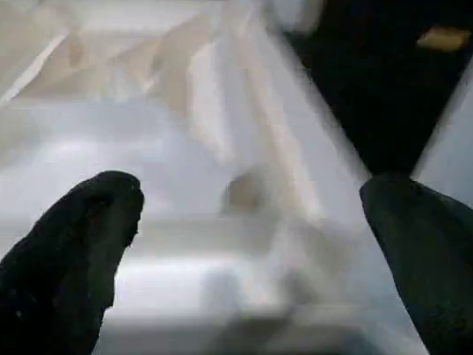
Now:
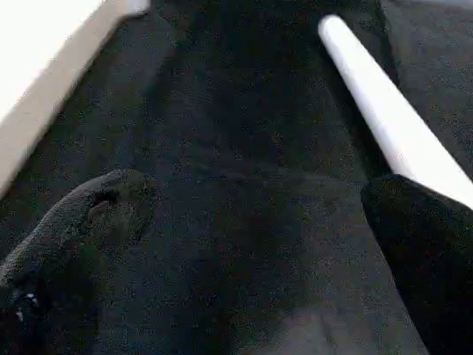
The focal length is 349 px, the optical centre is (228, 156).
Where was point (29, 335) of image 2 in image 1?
on the gripper
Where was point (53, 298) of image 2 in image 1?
on the gripper
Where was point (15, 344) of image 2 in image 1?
on the gripper
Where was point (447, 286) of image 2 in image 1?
on the gripper
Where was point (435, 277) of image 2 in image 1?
on the gripper
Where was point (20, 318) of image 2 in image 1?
on the gripper
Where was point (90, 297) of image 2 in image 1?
on the gripper
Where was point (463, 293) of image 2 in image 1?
on the gripper
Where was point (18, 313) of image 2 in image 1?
on the gripper
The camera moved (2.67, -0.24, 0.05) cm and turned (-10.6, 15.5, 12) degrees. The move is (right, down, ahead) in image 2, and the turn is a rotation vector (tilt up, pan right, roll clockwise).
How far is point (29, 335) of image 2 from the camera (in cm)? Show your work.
Same point in image 1: it moves with the camera, so can't triangulate
Estimated depth ≈ 5.5 cm
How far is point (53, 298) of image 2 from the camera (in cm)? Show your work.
Same point in image 1: it moves with the camera, so can't triangulate
Estimated depth ≈ 5.9 cm
